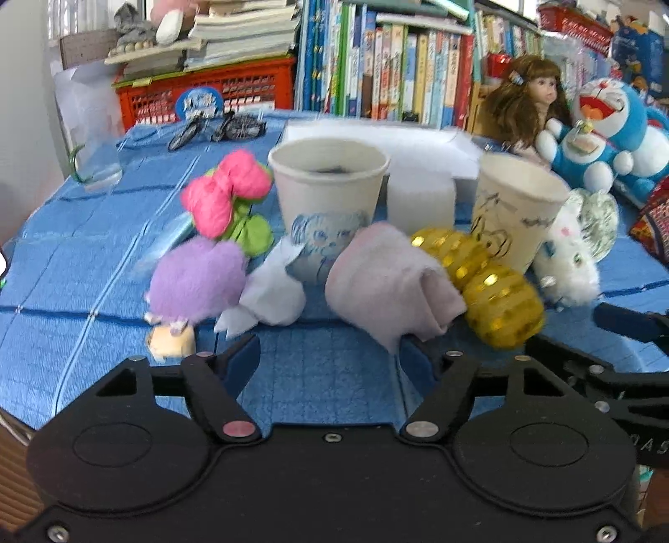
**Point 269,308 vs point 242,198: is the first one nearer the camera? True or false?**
true

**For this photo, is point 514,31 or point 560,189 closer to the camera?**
That's point 560,189.

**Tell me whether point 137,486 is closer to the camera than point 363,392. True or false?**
true

